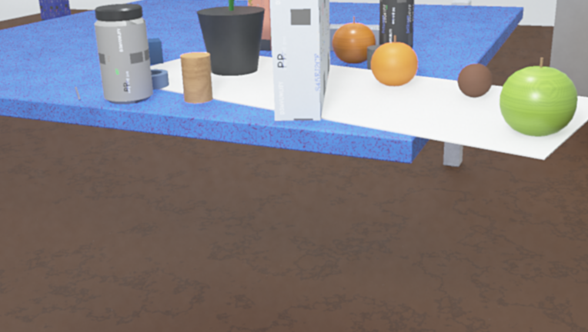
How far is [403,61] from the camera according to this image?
2.922 ft

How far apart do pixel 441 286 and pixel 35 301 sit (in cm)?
96.7

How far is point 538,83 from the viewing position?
0.676 metres

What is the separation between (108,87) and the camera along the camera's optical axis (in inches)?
34.56

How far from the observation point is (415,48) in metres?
1.172

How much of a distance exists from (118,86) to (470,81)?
44.1 cm

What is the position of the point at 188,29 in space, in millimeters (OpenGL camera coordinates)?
(-221, 286, -1432)

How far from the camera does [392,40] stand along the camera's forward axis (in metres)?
1.047

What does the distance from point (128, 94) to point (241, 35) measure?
19.7cm

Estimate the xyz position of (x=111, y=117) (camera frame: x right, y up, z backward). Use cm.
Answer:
(-23.3, 6.1, -87.6)

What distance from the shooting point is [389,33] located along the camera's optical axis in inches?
41.15

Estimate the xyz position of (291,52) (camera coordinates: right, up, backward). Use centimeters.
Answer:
(-0.3, 12.6, -76.2)

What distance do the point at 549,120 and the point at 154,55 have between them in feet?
2.138

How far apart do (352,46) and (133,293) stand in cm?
91.9

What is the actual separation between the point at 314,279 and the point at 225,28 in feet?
2.860

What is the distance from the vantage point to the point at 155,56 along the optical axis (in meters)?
1.103

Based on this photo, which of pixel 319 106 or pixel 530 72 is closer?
pixel 530 72

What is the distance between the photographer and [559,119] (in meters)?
0.679

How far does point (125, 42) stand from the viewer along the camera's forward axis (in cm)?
85.4

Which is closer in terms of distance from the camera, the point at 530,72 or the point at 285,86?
the point at 530,72
